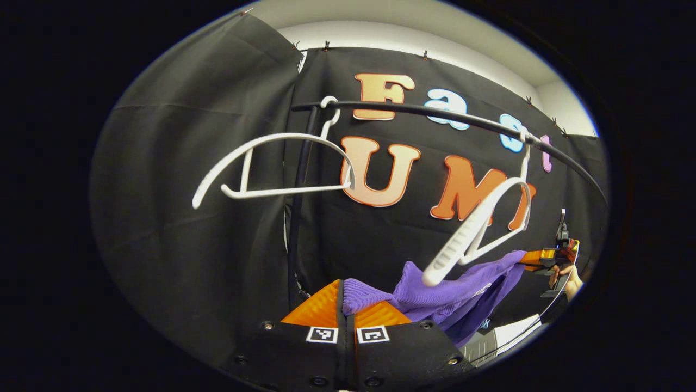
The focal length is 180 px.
which is nearer, the surface at column 364, row 164 or the black rail at column 451, row 117
A: the surface at column 364, row 164
B: the black rail at column 451, row 117
B

How far is the surface at column 364, row 164 located from the black rail at column 451, row 117?
A: 53.9 centimeters
B: 85.3 centimeters
A

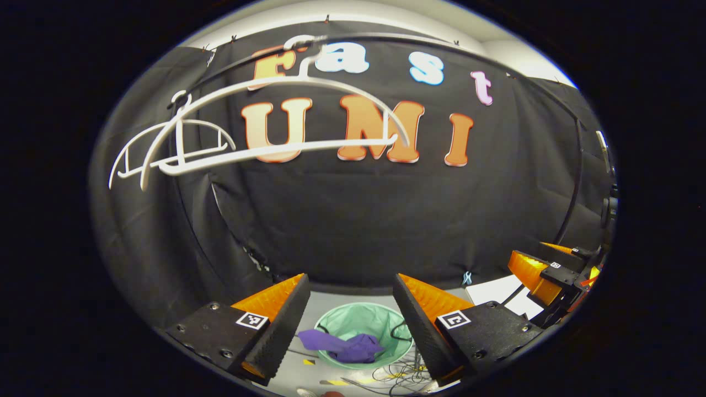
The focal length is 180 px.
which is nearer, the surface at column 390, row 213 or the surface at column 330, row 97
A: the surface at column 330, row 97
B: the surface at column 390, row 213
A

How far is the surface at column 432, row 227 located from the surface at column 434, row 271?
A: 47.1 centimeters
B: 72.1 centimeters
A

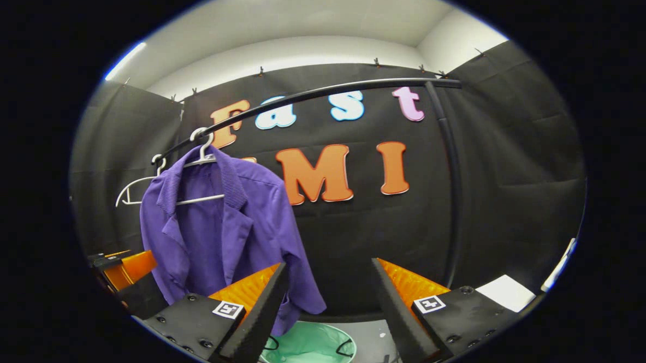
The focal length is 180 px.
How far is the surface at column 433, row 96 located from the surface at column 195, row 177?
A: 118.5 centimeters
B: 56.5 centimeters
C: 171.7 centimeters
D: 81.8 centimeters
B

